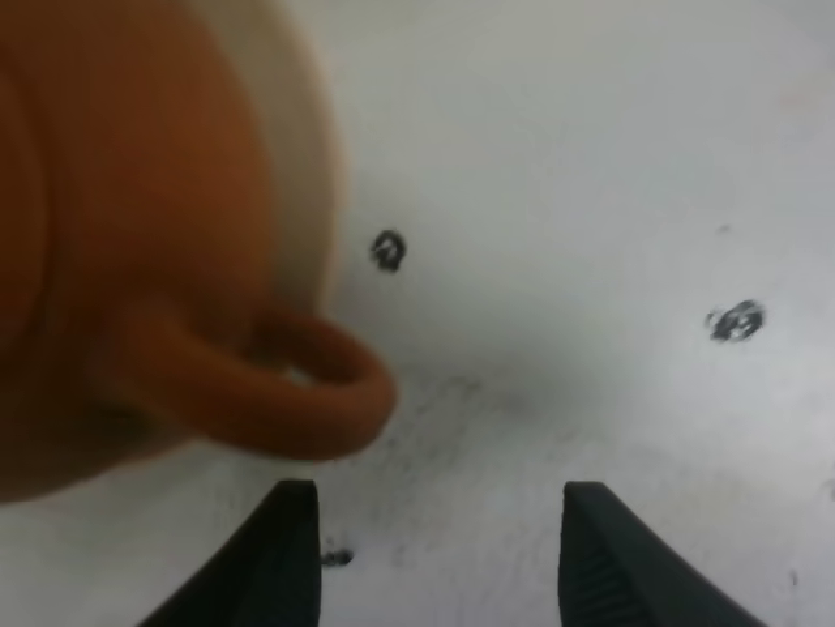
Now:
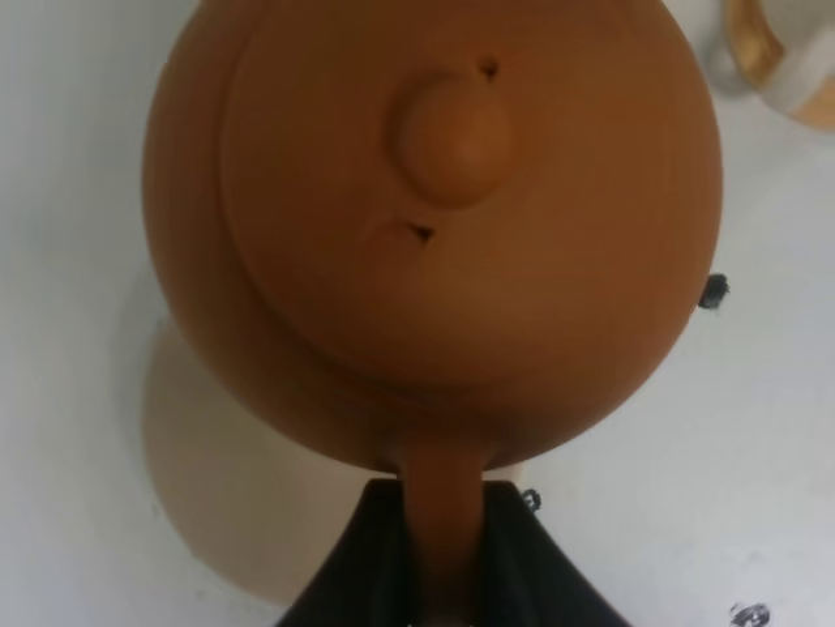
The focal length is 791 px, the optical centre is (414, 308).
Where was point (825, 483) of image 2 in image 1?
[780, 68]
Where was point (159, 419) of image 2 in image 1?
out of view
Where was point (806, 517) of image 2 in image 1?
[764, 129]
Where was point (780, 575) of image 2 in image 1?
[745, 227]
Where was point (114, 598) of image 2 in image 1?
out of view
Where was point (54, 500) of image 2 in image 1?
out of view
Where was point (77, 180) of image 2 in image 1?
out of view
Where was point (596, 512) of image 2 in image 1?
[460, 226]
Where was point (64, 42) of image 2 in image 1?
out of view
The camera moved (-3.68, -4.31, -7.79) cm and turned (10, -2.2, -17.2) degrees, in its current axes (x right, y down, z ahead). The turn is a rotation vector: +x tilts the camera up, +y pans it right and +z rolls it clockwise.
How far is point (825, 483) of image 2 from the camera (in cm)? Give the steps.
In image 1: (780, 68)
Lens distortion: small
Without the rotation = (780, 68) rotated by (-10, 2.2, 17.2) degrees = (842, 328)
Parallax in y = 328 - 483 = -155 px
Pixels from centre = 328 - 308 = 20 px
Depth = (focal length * move down - pixels from centre * move ahead) / parallax = (791 * (-4.31) - 20 * (-7.79)) / (-155) = (-3409.21 - (-155.8)) / (-155) = -3253.41 / (-155) = 21.0 cm
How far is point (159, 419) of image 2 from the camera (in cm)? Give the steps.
In image 1: out of view, so can't triangulate
Depth by eye ~ 24.4 cm
